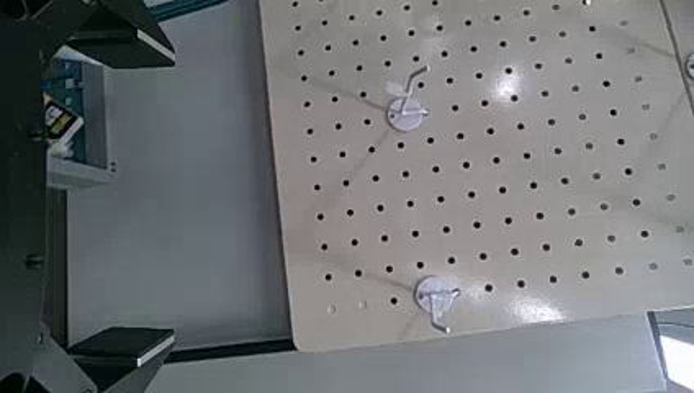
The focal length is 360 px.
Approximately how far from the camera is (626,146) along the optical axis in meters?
0.326

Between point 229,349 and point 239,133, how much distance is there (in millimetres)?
224

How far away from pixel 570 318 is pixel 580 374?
0.065 m

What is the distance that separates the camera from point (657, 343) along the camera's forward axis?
33.2 cm

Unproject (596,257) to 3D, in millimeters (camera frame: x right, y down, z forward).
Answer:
(223, 53, 316)

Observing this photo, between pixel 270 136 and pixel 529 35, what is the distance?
284 millimetres

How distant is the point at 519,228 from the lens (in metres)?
0.325

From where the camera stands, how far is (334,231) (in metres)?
0.340

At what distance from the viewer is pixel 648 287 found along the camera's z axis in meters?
0.309

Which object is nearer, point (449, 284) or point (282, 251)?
point (449, 284)

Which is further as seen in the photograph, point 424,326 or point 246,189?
point 246,189

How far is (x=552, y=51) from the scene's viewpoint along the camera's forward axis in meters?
0.344

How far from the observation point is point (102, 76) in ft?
0.928

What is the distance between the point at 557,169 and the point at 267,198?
0.942 ft

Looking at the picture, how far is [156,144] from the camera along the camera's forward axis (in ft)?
1.314

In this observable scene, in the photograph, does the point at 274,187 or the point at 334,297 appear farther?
the point at 274,187

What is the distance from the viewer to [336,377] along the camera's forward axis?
349mm

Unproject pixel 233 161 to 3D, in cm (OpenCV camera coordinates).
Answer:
(-12.6, -4.1, 38.8)

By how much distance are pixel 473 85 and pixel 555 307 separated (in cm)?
21.9

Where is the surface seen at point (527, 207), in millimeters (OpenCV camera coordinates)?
(166, 8, 327)

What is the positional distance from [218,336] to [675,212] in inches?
17.74
